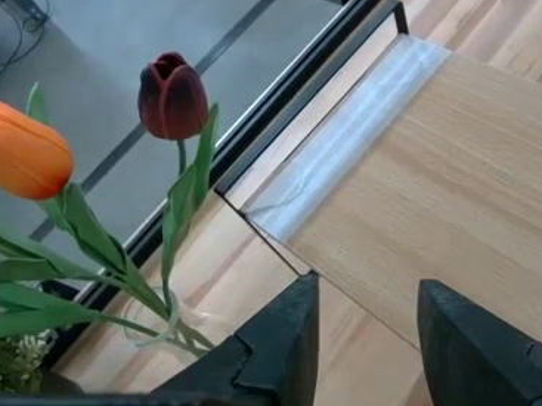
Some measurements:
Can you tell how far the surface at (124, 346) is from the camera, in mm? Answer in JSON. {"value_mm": 519}
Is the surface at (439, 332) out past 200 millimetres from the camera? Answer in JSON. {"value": false}
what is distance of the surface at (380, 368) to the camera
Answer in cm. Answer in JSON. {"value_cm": 40.1}
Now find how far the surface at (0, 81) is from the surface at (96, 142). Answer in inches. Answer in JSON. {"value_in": 37.6}
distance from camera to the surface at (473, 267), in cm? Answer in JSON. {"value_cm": 26.8}
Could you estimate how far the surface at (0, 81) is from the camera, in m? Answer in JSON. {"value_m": 2.720}
